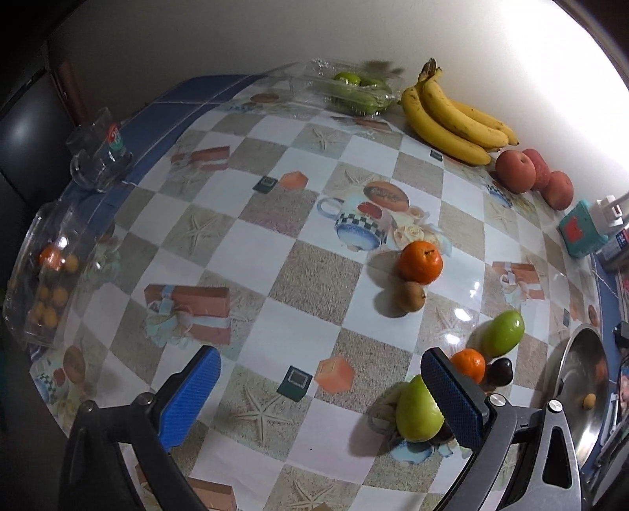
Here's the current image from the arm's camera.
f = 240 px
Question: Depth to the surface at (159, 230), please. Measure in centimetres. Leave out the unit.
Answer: 22.2

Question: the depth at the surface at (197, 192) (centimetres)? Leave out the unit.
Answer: 24.3

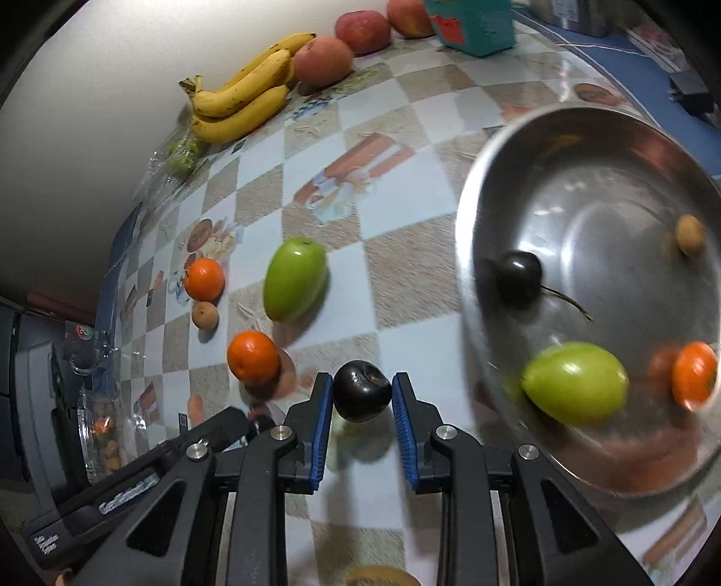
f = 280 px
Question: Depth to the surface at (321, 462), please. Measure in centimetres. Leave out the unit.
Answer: 7.3

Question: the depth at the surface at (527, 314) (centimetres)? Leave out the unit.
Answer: 12.5

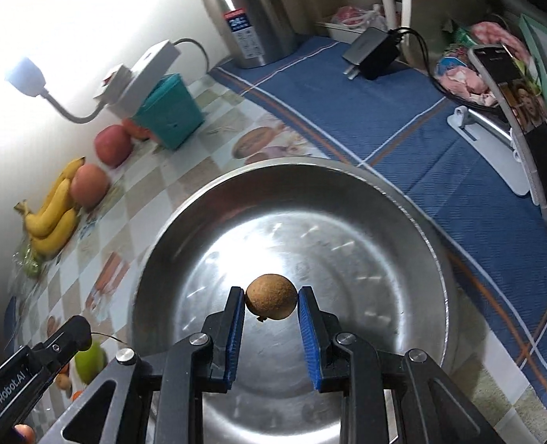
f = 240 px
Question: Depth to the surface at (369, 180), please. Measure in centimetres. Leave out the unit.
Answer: 15.1

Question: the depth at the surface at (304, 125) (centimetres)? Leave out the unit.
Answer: 24.4

